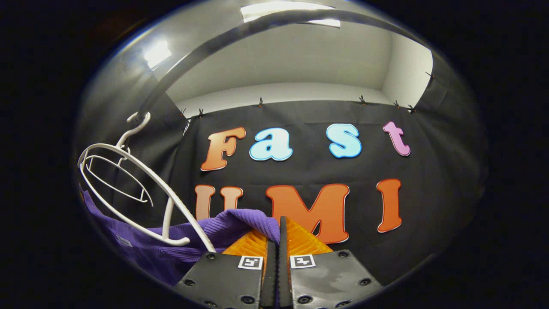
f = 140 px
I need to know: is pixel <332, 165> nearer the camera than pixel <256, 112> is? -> yes
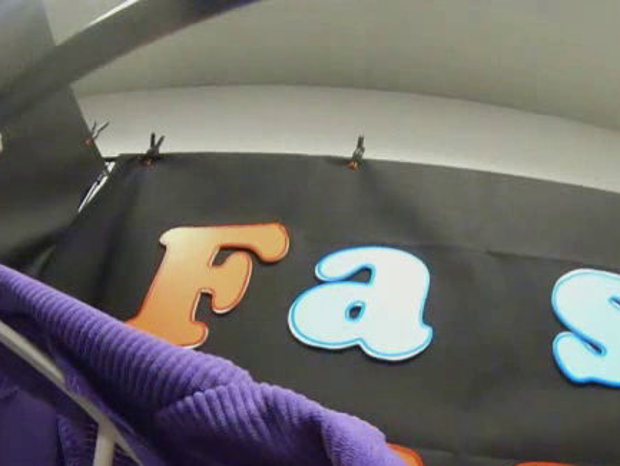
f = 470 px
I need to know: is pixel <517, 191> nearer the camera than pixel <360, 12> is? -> yes
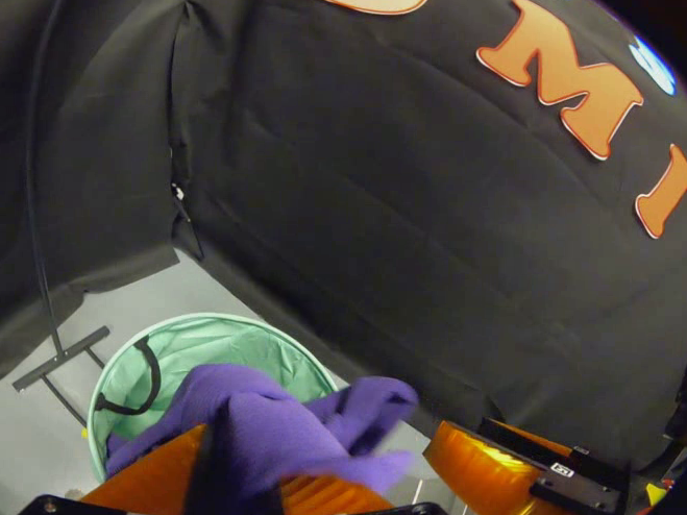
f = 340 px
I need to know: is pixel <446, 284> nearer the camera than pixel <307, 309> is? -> yes
